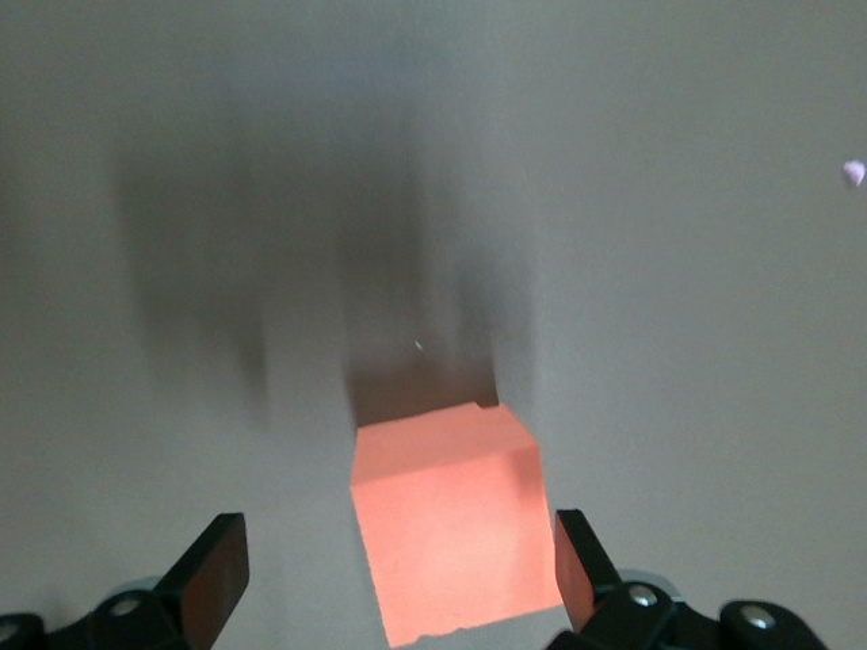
Q: For alignment with the orange cube, is a rightward move of the end effector required?
A: Yes
Q: How far forward until the jaws are level with the orange cube? Roughly is fine.
A: 0.01 metres
